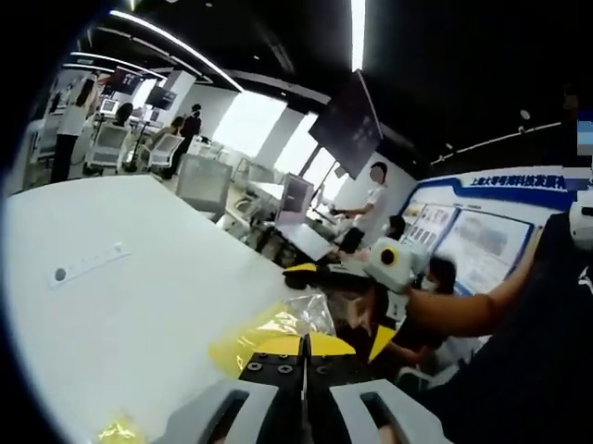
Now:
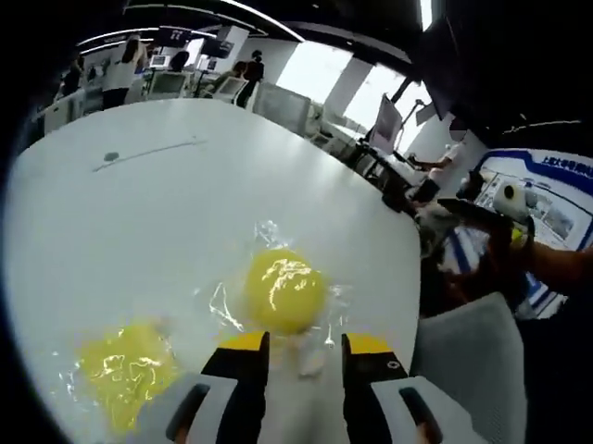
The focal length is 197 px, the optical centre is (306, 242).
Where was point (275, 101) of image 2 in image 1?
[200, 173]
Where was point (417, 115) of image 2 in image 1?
[336, 171]
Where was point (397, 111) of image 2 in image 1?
[306, 182]
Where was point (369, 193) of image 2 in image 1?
[273, 280]
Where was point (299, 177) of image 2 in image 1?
[203, 285]
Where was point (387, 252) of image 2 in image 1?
hidden
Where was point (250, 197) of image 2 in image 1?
[163, 320]
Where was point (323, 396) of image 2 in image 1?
out of view
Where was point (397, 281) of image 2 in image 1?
hidden
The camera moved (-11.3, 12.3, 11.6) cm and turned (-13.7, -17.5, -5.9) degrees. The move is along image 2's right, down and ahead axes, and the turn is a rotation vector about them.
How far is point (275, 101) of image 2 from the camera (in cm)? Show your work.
In image 1: (200, 173)
Lens distortion: too large to triangulate
Depth: about 105.2 cm
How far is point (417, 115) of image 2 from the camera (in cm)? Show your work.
In image 1: (336, 171)
Lens distortion: too large to triangulate
Depth: about 117.5 cm
